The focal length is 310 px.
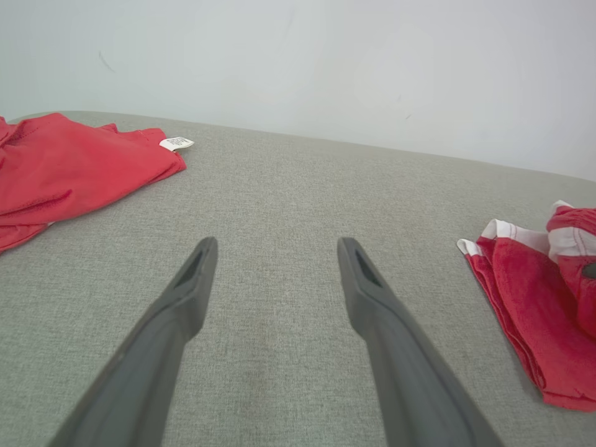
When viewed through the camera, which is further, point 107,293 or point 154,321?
point 107,293

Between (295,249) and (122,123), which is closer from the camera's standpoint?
(295,249)

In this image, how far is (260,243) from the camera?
25.0 cm

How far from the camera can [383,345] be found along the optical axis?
0.07m

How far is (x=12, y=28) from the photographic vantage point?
16.77 inches

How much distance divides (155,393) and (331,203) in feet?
0.85

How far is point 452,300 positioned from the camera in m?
0.25

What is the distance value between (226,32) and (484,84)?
47.7cm

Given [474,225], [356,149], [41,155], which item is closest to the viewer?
[41,155]

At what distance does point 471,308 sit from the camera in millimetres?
252

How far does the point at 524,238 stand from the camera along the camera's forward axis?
27.8 cm

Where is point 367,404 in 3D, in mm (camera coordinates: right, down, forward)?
(41, 109, 187)

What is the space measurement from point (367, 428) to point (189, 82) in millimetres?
549

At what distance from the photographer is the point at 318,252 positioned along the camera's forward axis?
25.7cm

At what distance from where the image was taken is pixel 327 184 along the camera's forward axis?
0.33 meters

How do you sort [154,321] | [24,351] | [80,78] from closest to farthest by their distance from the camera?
[154,321] → [24,351] → [80,78]

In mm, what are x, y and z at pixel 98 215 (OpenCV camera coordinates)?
(-165, -6, 237)

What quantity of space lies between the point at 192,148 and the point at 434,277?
11.16 inches

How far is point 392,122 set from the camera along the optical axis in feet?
2.00

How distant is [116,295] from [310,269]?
14.0 centimetres

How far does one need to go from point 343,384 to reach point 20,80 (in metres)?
0.69

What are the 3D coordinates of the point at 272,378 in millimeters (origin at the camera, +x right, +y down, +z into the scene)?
(-16, 93, 184)
